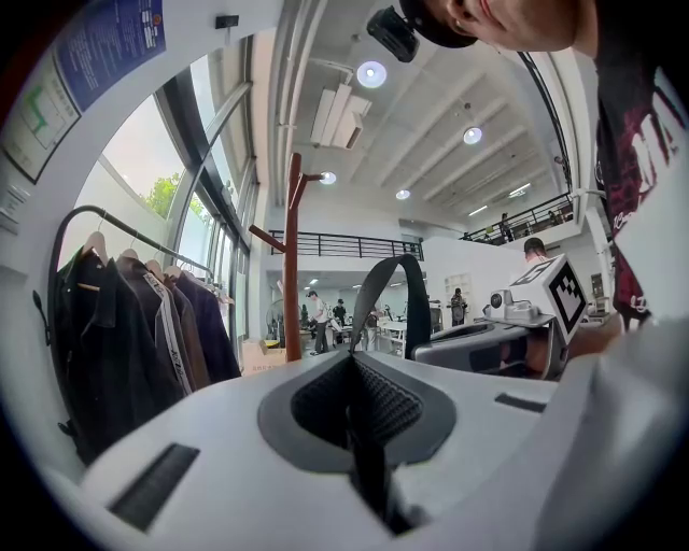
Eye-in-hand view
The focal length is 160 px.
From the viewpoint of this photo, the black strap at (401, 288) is 6.28 m away.
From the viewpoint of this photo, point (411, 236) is 6.48 m away.
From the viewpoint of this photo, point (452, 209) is 6.70 m away.
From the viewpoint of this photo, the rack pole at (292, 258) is 0.35 m away.
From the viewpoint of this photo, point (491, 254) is 4.10 m away.
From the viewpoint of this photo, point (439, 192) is 5.68 m away.
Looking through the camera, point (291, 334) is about 0.32 m away.
